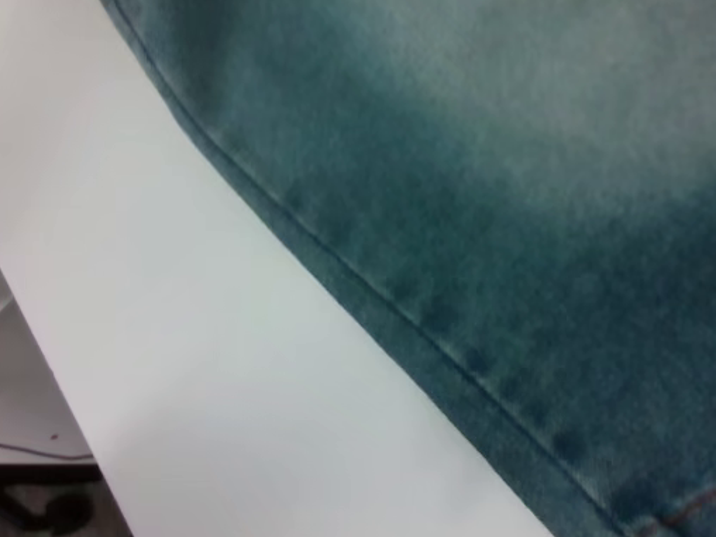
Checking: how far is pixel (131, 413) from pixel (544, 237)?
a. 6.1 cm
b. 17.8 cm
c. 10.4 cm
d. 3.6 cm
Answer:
b
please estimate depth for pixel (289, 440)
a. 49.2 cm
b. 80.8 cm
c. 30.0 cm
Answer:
c
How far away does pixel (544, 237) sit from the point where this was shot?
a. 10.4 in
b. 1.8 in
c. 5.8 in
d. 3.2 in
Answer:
a
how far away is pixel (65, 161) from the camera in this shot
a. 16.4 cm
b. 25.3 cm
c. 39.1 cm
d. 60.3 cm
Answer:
c
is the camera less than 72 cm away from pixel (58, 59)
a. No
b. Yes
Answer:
b
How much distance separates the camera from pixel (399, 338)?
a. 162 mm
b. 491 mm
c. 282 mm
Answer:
c
